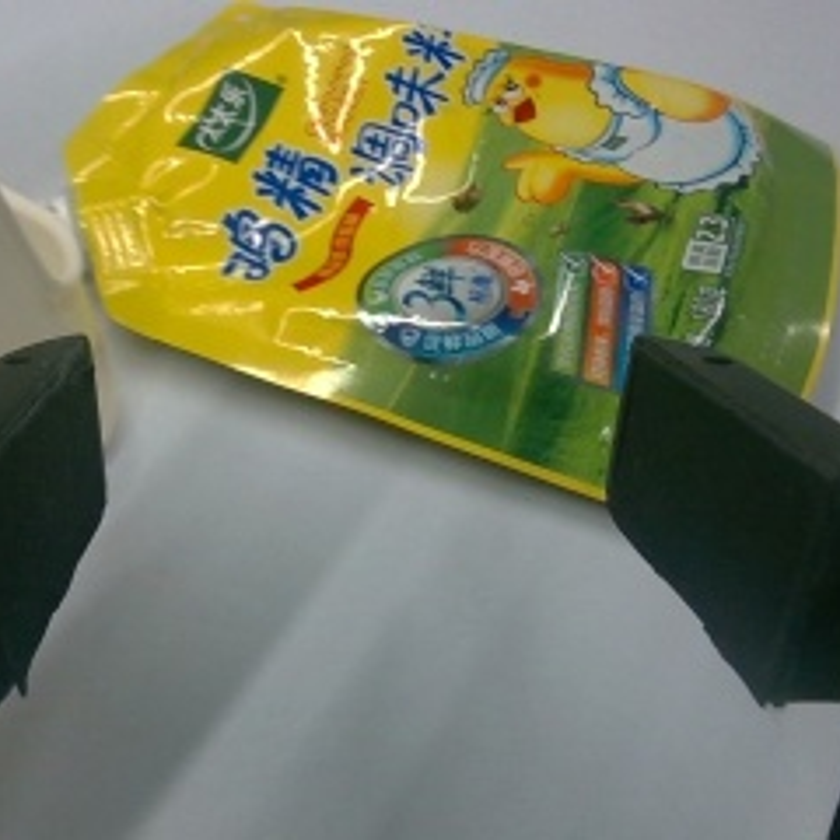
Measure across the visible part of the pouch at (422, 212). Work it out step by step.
True span ≈ 20.4 cm
Endpoints: (102, 99), (825, 354)
Span in the image = √((825 − 102)² + (354 − 99)²) = 767 px
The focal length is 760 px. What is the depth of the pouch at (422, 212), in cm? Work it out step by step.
Depth = focal length × true span ÷ span in the image = 760 × 20.4 ÷ 767 = 20.2 cm
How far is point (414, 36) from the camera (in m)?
0.222
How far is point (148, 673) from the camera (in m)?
0.148
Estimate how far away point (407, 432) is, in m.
0.177
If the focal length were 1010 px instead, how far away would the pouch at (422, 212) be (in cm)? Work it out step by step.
Depth = focal length × true span ÷ span in the image = 1010 × 20.4 ÷ 767 = 26.9 cm
